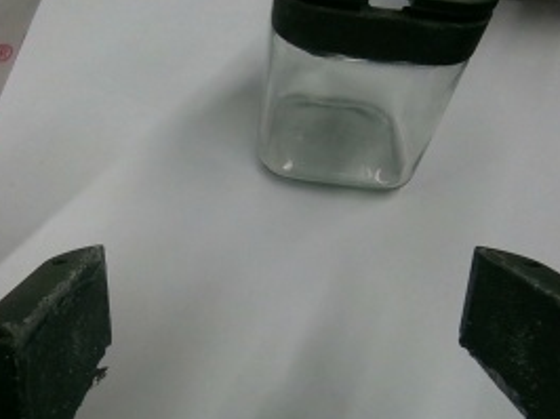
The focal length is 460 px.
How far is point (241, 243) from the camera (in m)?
0.192
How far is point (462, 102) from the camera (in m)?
0.263
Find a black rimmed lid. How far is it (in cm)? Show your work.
Location: (329, 22)
Edge pixels: (274, 27), (483, 27)
Span in the image = 483 - 274 = 209 px
Physical span ≈ 6.7 cm
Depth = focal length × physical span / span in the image = 460 × 6.7 / 209 = 14.7 cm
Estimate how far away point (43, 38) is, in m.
0.276
